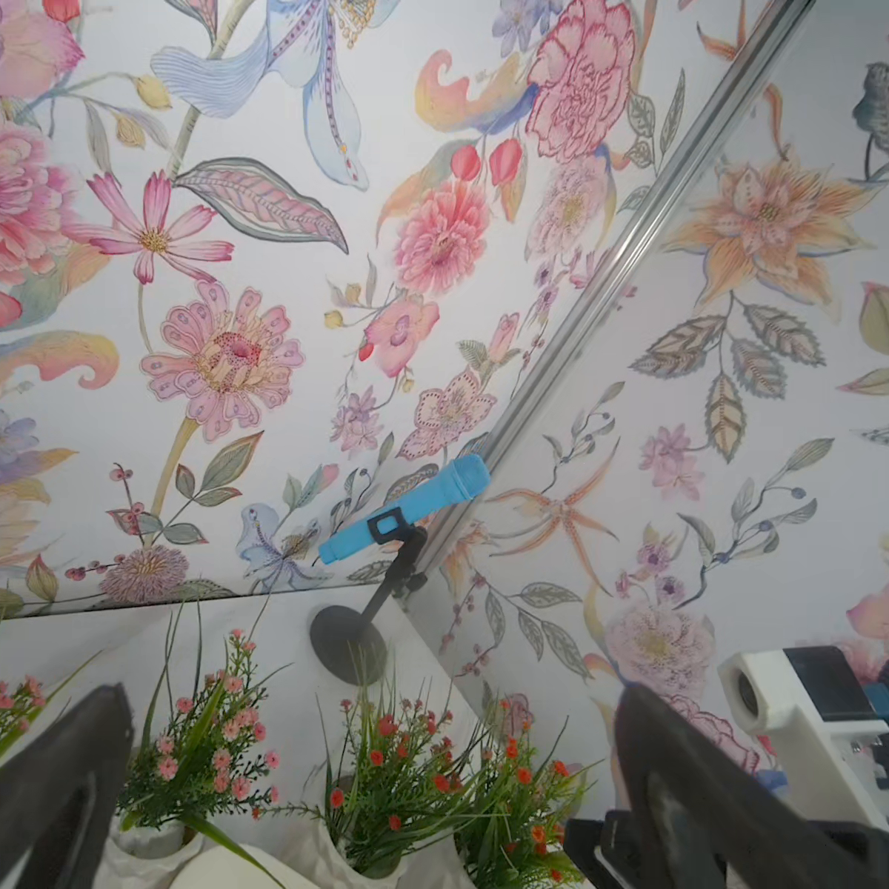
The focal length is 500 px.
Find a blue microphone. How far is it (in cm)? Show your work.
Location: (461, 479)
Endpoints: (319, 551), (486, 467)
Size in the image = √((486 - 319)² + (551 - 467)²) = 187 px
Actual size ≈ 22.8 cm
Depth = focal length · actual size / size in the image = 500 · 22.8 / 187 = 61.0 cm
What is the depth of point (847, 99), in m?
0.588
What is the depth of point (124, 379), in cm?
41.6
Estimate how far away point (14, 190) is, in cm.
31.4
